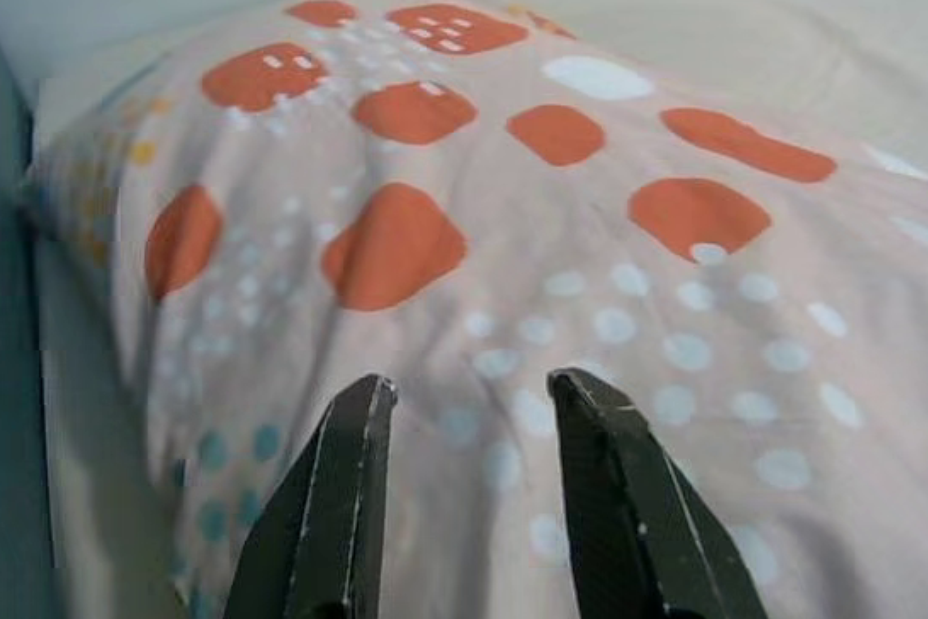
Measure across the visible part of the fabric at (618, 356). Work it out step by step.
Actual size ≈ 27.6 cm
Edge pixels: (119, 356), (927, 356)
Size in the image = 927 - 119 = 808 px
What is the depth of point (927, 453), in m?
0.172
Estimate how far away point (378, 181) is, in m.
0.276
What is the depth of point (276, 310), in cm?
24.4
